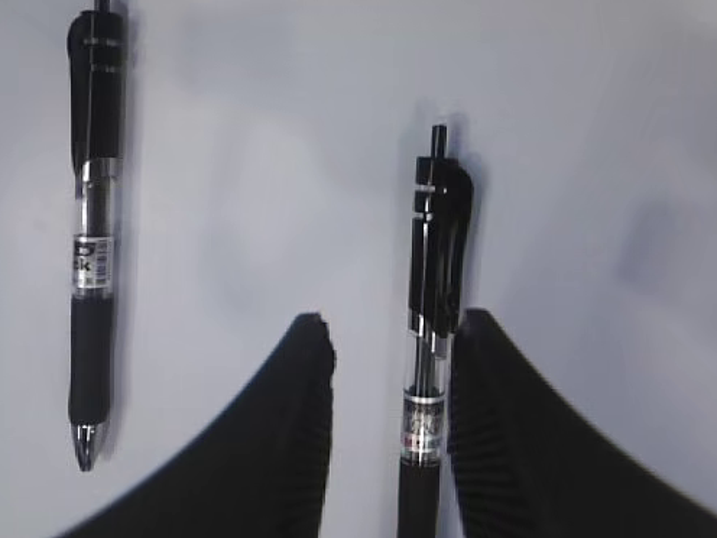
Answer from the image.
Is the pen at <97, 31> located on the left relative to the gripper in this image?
yes
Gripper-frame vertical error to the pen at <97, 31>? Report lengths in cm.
2.8 up
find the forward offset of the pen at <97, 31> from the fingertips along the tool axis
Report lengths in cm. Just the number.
10.9
